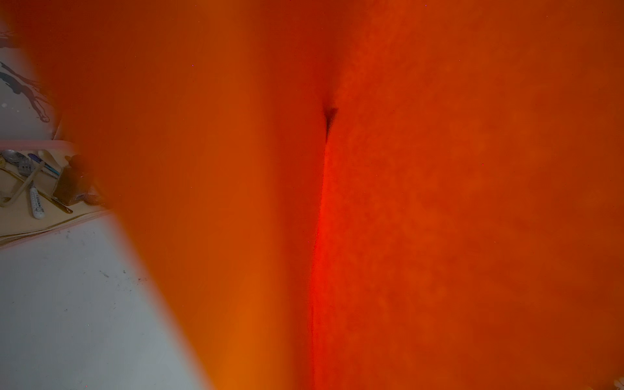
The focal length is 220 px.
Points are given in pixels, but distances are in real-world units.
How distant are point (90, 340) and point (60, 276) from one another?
0.134 meters

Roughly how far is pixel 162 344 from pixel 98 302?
139mm

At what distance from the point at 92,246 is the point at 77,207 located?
0.364 ft

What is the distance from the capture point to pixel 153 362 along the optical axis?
397 millimetres

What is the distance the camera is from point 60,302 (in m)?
0.377

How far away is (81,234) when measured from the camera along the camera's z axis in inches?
18.97

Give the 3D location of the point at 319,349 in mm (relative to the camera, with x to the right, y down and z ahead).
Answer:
(2, 37, 54)

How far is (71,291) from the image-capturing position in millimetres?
398

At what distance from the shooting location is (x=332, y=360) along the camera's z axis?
6.4 cm

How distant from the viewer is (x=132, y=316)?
429mm

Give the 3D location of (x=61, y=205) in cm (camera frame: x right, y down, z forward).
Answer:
(-56.6, 3.1, 49.5)

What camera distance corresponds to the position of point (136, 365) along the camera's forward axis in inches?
14.92

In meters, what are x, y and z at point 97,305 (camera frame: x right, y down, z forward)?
(-0.396, 0.200, 0.406)

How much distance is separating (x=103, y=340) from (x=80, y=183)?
332mm

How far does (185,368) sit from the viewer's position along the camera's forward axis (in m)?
0.421

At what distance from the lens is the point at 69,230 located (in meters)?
0.472
